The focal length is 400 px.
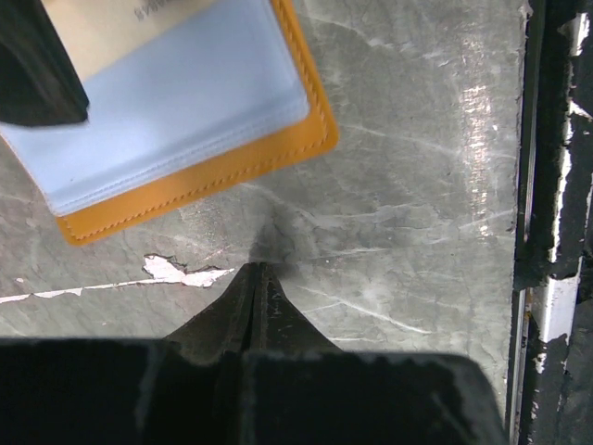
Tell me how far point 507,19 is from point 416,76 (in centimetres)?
2.6

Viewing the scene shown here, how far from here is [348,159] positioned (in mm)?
129

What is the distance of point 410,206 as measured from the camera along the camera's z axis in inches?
5.32

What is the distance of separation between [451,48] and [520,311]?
0.099 meters

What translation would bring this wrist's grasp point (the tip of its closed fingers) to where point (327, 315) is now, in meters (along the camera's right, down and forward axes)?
(0.026, 0.018, 0.010)

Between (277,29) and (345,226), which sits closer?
(277,29)

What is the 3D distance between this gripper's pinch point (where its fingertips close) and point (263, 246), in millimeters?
10

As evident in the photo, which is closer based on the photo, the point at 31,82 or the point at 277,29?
the point at 31,82

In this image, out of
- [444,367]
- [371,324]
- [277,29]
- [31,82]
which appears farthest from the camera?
[371,324]

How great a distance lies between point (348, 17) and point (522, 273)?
105 millimetres

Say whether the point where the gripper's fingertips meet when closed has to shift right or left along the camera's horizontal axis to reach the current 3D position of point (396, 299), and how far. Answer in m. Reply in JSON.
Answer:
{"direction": "right", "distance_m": 0.051}

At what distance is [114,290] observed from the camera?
0.161 meters

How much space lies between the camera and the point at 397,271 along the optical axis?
14.7 cm

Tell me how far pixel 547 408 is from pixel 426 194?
11.5 centimetres

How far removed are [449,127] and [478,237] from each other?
0.041 m

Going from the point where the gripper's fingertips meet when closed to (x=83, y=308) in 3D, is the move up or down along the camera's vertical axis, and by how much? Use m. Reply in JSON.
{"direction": "down", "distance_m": 0.019}

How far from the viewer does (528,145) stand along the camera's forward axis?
124 millimetres

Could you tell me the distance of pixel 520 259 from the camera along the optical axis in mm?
142

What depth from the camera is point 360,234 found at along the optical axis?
0.141 metres

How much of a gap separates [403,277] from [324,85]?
74 millimetres

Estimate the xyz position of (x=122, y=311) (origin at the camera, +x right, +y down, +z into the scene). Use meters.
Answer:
(-0.074, 0.038, 0.166)

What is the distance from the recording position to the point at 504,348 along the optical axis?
0.528 feet

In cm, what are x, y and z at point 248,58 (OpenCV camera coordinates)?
(-1.4, -4.6, 11.2)

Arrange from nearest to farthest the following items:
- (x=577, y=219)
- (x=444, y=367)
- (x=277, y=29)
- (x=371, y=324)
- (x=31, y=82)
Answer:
1. (x=444, y=367)
2. (x=31, y=82)
3. (x=277, y=29)
4. (x=577, y=219)
5. (x=371, y=324)

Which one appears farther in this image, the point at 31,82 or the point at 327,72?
the point at 327,72

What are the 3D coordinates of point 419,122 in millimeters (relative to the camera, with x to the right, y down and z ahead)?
(37, -30, 122)

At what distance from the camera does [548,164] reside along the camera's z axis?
12.6cm
